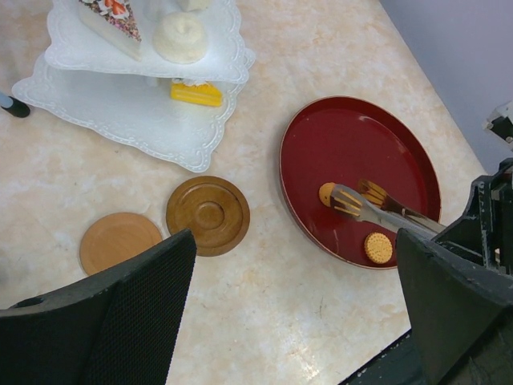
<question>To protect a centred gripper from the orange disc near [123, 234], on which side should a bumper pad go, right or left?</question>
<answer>left</answer>
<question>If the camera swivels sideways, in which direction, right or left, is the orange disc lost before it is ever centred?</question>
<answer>right</answer>
